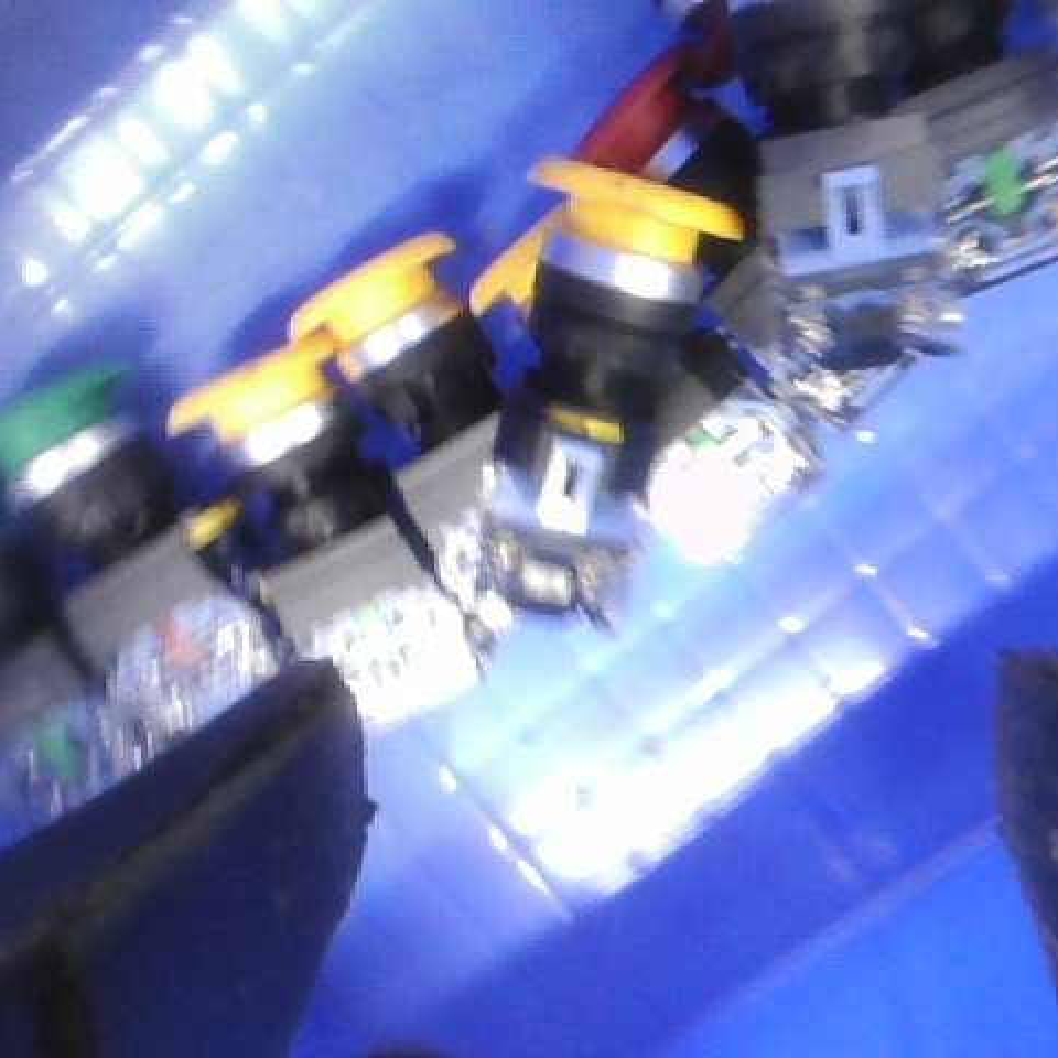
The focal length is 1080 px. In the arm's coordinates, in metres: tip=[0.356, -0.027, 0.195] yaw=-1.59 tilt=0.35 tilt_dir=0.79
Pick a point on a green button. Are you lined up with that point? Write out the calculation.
Green button: pixel (40, 430)
Where the gripper would land: (805, 563)
Error right in the picture ≈ -0.147 m
Error up in the picture ≈ 0.026 m
Picture right, in the arm's axes = (cos(yaw), sin(yaw)) = (cos(-1.59), sin(-1.59)) = (-0.019, -1.000)
Picture up, in the arm's axes = (-sin(yaw), cos(yaw)) = (1.000, -0.019)
Move = error right × picture right + error up × picture up = -0.147 × (-0.019, -1.000) + 0.026 × (1.000, -0.019) = (0.029, 0.147) m
Goal = tip + move = (0.356, -0.027) + (0.029, 0.147) = (0.385, 0.120) m
Length of the move = √(0.029² + 0.147²) = 0.150 m
Lined up (within 0.02 m)? 0.150 ≥ 0.02, so no
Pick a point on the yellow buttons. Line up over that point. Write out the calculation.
Yellow buttons: pixel (624, 241)
Where the gripper would land: (805, 563)
Error right in the picture ≈ -0.026 m
Error up in the picture ≈ 0.066 m
Picture right, in the arm's axes = (cos(yaw), sin(yaw)) = (cos(-1.59), sin(-1.59)) = (-0.019, -1.000)
Picture up, in the arm's axes = (-sin(yaw), cos(yaw)) = (1.000, -0.019)
Move = error right × picture right + error up × picture up = -0.026 × (-0.019, -1.000) + 0.066 × (1.000, -0.019) = (0.066, 0.025) m
Goal = tip + move = (0.356, -0.027) + (0.066, 0.025) = (0.422, -0.002) m
Length of the move = √(0.066² + 0.025²) = 0.071 m
Lined up before the move (within 0.02 m)? 0.071 ≥ 0.02, so no
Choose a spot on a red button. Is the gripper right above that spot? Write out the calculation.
Red button: pixel (651, 102)
Where the gripper would land: (805, 563)
Error right in the picture ≈ -0.029 m
Error up in the picture ≈ 0.092 m
Picture right, in the arm's axes = (cos(yaw), sin(yaw)) = (cos(-1.59), sin(-1.59)) = (-0.019, -1.000)
Picture up, in the arm's axes = (-sin(yaw), cos(yaw)) = (1.000, -0.019)
Move = error right × picture right + error up × picture up = -0.029 × (-0.019, -1.000) + 0.092 × (1.000, -0.019) = (0.093, 0.027) m
Goal = tip + move = (0.356, -0.027) + (0.093, 0.027) = (0.449, 0.000) m
Length of the move = √(0.093² + 0.027²) = 0.097 m
Lined up (within 0.02 m)? 0.097 ≥ 0.02, so no
